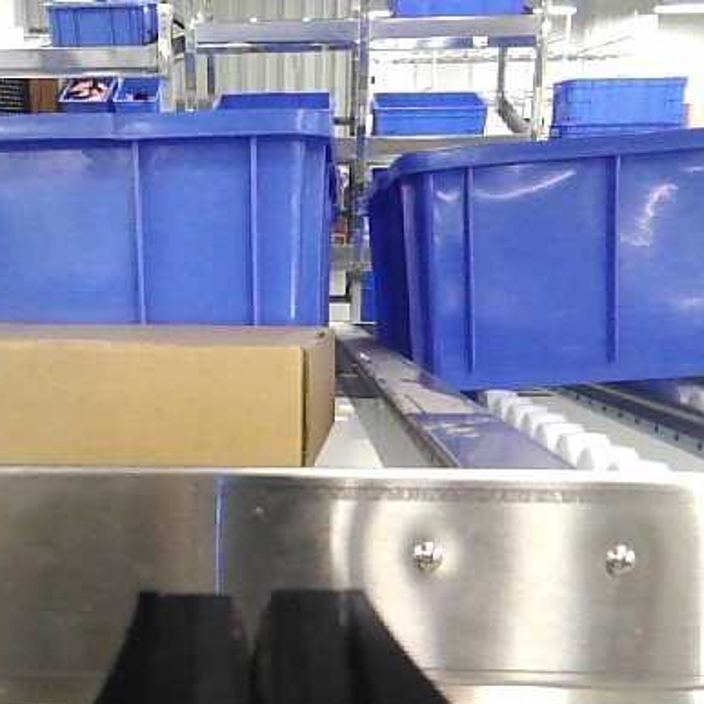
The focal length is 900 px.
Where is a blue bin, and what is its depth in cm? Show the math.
Location: (652, 255)
Edges: (594, 138), (609, 379)
Span in pixels = sqrt((609 - 594)^2 + (379 - 138)^2) = 241 px
Real span ≈ 17.0 cm
Depth = focal length * real span / span in pixels = 900 * 17.0 / 241 = 63.5 cm
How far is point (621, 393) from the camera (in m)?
0.753
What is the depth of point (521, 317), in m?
0.648
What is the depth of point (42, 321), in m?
0.554
